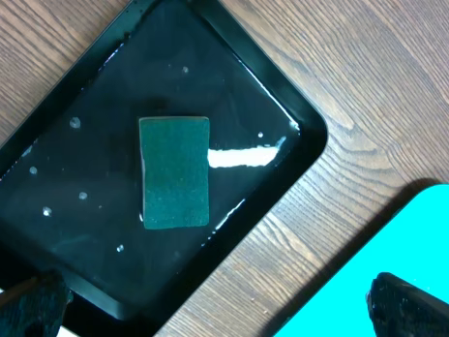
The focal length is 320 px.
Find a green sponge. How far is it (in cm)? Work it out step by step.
Location: (172, 136)
Opposite edges: (174, 117), (174, 227)
Apparent size = 227 - 117 = 110 px
Actual size ≈ 9.1 cm
Distance from the camera = focal length × actual size / apparent size = 320 × 9.1 / 110 = 26.5 cm
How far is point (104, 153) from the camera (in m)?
0.270
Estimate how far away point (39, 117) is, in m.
0.236
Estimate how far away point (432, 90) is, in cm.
32.3
